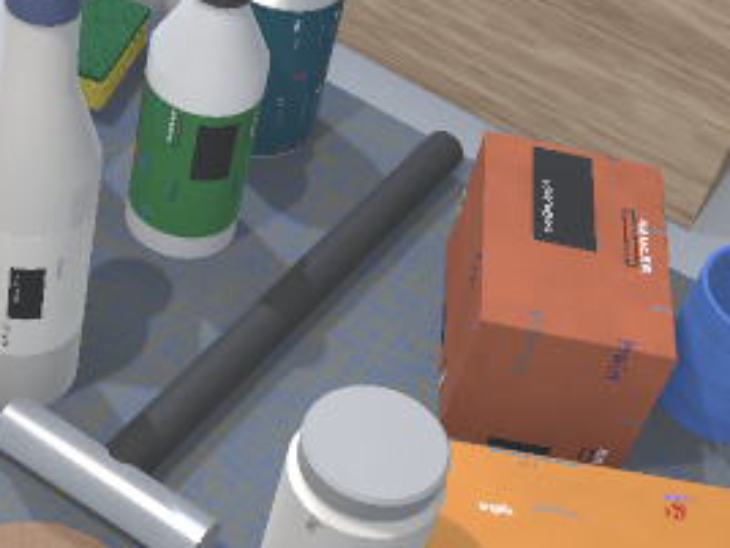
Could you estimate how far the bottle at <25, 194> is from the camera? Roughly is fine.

27 inches.

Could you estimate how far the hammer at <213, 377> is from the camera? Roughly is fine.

31 inches.

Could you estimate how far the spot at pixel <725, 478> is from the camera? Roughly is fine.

33 inches.

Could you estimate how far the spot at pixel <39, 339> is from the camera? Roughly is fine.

29 inches.

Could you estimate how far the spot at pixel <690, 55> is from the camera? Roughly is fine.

79 inches.

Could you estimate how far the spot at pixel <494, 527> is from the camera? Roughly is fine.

29 inches.

